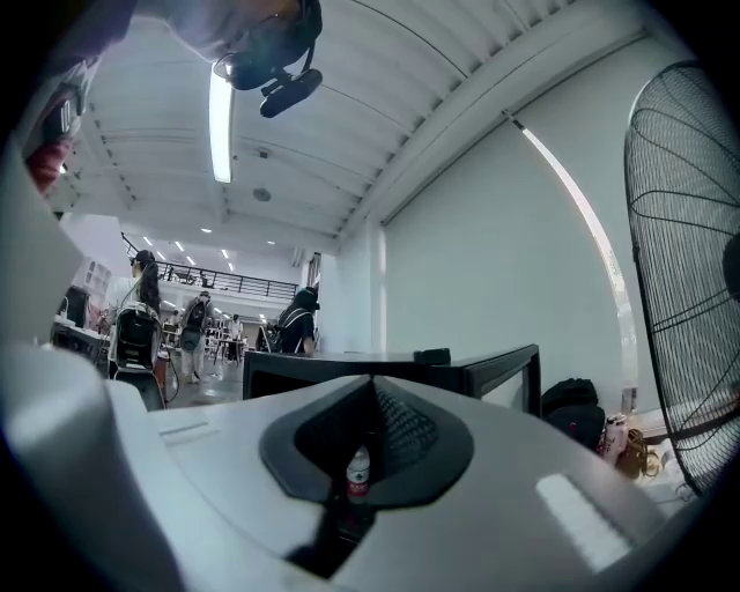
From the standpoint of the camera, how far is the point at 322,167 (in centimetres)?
166.4

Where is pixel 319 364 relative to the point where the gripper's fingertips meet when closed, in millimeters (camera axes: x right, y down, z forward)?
(-66, 45, 119)

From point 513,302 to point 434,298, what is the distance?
1.979 feet

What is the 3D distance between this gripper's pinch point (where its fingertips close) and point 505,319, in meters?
1.073

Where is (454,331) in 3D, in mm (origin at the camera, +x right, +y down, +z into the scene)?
(576, 263, 1139)

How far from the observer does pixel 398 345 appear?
162.9cm

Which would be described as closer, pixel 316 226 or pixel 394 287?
pixel 394 287

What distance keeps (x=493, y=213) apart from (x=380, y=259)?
128.5 cm

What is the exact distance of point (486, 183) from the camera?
1.000 metres

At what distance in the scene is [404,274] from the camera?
1.704m

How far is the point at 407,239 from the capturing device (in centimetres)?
173.2

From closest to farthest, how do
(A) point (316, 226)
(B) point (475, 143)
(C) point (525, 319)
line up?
(C) point (525, 319) → (B) point (475, 143) → (A) point (316, 226)

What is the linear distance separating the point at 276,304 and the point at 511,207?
645.9 centimetres

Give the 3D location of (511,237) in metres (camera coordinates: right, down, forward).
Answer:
(0.832, -0.337, 0.855)

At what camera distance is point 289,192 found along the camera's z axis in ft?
6.457

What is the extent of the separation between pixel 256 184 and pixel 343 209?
123.8 cm

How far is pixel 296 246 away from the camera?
9.166 ft

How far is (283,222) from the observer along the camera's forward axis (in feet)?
8.511

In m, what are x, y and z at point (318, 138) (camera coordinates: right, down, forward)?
(-0.531, -1.529, 1.329)

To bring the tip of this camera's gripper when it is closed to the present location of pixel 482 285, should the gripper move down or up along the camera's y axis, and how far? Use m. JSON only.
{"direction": "up", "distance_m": 0.109}

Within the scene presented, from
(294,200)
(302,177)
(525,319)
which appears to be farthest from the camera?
(294,200)

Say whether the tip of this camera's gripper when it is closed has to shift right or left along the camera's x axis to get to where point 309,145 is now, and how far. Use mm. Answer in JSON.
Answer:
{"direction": "left", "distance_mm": 636}

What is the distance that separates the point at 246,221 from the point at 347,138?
203.1 cm

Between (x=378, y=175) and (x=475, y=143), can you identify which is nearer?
(x=475, y=143)

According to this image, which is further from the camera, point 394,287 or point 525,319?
point 394,287

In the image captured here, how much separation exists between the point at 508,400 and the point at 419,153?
197.2cm

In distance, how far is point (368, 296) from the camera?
188.3 centimetres
